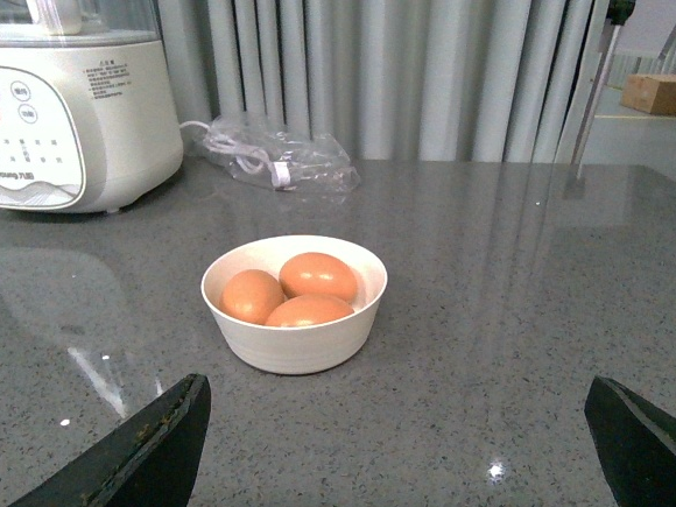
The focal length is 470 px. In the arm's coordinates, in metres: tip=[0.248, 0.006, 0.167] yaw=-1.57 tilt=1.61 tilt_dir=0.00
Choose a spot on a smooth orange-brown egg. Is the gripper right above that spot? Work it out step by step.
Smooth orange-brown egg: at (309, 273)
Where the gripper would land: below the image
Offset right in the image ≈ -0.040 m
Offset up in the image ≈ 0.211 m
Image right, in the arm's axes = (cos(yaw), sin(yaw)) = (cos(-1.57), sin(-1.57)) = (0.001, -1.000)
Image up, in the arm's axes = (-sin(yaw), cos(yaw)) = (1.000, 0.001)
Move = offset right * image right + offset up * image up = -0.040 * (0.001, -1.000) + 0.211 * (1.000, 0.001) = (0.211, 0.040) m
Goal = tip + move = (0.248, 0.006) + (0.211, 0.040) = (0.459, 0.046) m
Distance to move = sqrt(0.211^2 + 0.040^2) = 0.215 m
Lined up (within 0.02 m)? 0.215 >= 0.02, so no
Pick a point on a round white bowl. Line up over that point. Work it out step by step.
Round white bowl: at (301, 350)
Where the gripper would land: below the image
Offset right in the image ≈ -0.039 m
Offset up in the image ≈ 0.139 m
Image right, in the arm's axes = (cos(yaw), sin(yaw)) = (cos(-1.57), sin(-1.57)) = (0.001, -1.000)
Image up, in the arm's axes = (-sin(yaw), cos(yaw)) = (1.000, 0.001)
Move = offset right * image right + offset up * image up = -0.039 * (0.001, -1.000) + 0.139 * (1.000, 0.001) = (0.139, 0.039) m
Goal = tip + move = (0.248, 0.006) + (0.139, 0.039) = (0.387, 0.045) m
Distance to move = sqrt(0.139^2 + 0.039^2) = 0.144 m
Lined up before moving (within 0.02 m)? 0.144 >= 0.02, so no
